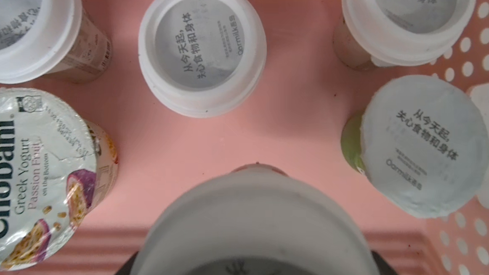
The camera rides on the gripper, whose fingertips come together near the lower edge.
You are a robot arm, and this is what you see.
Q1. Please say if the Chobani cup at (x=23, y=171) is on the left or right of the tool.
A1. Left

Q2. For the small yogurt jar at (x=203, y=38), give the up-or-down offset from the gripper's boresight in the wrist image. In centimeters, please.
A2. Up by 5 centimetres

Q3. how much further forward from fingertips to the Chobani cup at (x=23, y=171)
In centimeters, please.
A3. 7 centimetres

Q4. Lateral shift needed to align the end effector with the small yogurt jar at (x=203, y=38) (centimeters)?
A4. Left by 3 centimetres

Q5. How far ahead of your fingertips is the small yogurt jar at (x=203, y=38), counting only the way the gripper faces (centimeters)?
A5. 10 centimetres

